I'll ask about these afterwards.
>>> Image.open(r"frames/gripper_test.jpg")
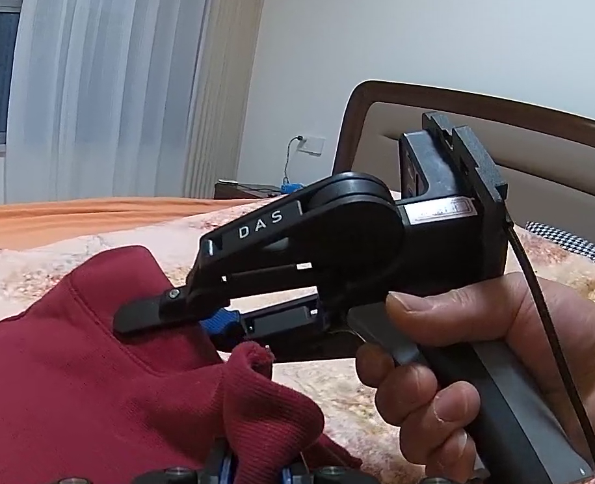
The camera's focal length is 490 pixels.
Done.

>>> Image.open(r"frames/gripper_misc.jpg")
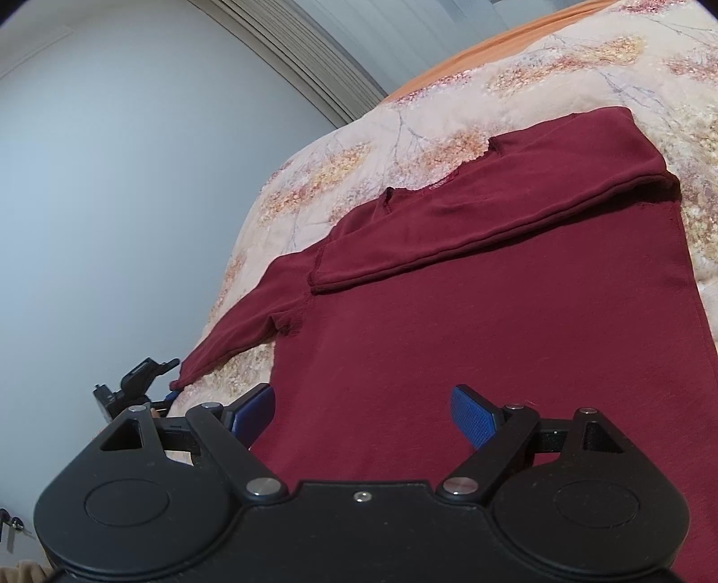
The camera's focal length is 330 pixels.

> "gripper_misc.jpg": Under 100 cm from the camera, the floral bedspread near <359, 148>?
yes
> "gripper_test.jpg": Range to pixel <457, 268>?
20 cm
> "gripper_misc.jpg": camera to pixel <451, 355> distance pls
23 cm
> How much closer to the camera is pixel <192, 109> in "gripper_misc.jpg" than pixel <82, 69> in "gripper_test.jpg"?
67 cm
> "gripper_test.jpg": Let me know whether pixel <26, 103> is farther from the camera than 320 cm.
no
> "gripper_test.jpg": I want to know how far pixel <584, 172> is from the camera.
130 cm
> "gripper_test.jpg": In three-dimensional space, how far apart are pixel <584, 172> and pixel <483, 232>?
139 cm
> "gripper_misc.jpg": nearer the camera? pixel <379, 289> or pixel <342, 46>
pixel <379, 289>
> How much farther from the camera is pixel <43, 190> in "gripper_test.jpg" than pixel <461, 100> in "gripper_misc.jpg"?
181 cm
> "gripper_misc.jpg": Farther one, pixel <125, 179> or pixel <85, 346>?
pixel <125, 179>
